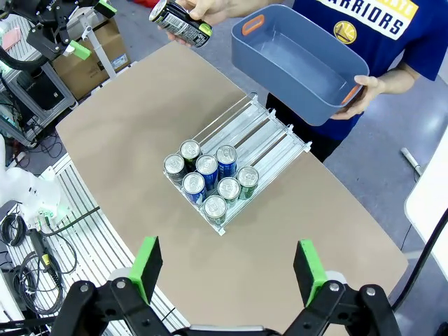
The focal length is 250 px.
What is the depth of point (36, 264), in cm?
74.5
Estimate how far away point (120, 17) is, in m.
2.208
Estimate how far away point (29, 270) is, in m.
0.736
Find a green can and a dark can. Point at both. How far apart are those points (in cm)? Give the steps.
Green can: at (248, 174), depth ≈ 57.9 cm
Dark can: at (169, 14), depth ≈ 34.8 cm
Offset in the image plane ≈ 30.0 cm
Depth offset = 57.9 − 34.8 = 23.1 cm
Distance = √(offset in the image plane² + depth offset²) = √(30.0² + 23.1²) = 37.9 cm
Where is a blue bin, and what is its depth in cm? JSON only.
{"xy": [309, 69], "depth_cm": 51.1}
